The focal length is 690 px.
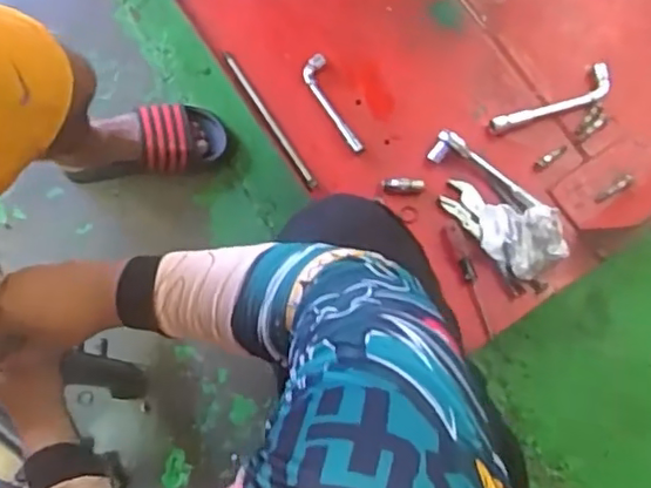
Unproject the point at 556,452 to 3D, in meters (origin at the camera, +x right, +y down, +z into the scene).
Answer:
(0.350, 0.315, 1.049)

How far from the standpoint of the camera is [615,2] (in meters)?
1.032

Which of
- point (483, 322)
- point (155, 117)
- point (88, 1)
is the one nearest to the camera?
point (483, 322)

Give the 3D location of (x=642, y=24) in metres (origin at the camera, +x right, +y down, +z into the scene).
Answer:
(0.466, -0.323, 1.018)

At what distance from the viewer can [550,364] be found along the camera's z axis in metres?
1.053

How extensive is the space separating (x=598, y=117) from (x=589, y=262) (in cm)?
21.1

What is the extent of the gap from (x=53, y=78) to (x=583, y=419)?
876 millimetres

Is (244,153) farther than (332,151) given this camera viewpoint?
Yes

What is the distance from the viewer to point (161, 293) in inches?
23.43

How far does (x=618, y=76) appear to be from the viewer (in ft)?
3.268

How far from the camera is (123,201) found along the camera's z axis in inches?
46.62

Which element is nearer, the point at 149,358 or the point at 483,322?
the point at 483,322

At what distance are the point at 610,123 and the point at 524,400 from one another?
430 millimetres

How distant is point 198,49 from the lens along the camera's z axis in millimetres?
1201

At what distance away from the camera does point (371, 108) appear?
1.016m

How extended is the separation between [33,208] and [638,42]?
38.92 inches

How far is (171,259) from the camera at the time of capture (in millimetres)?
607

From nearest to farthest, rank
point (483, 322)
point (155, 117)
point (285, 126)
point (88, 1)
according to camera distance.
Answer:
point (483, 322)
point (285, 126)
point (155, 117)
point (88, 1)

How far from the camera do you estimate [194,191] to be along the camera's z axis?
117.6 centimetres

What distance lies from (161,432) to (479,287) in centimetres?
53.5

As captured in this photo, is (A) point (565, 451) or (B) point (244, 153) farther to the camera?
(B) point (244, 153)

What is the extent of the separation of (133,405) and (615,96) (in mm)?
851

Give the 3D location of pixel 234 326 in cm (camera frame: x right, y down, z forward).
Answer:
(-7.3, 6.6, 55.4)
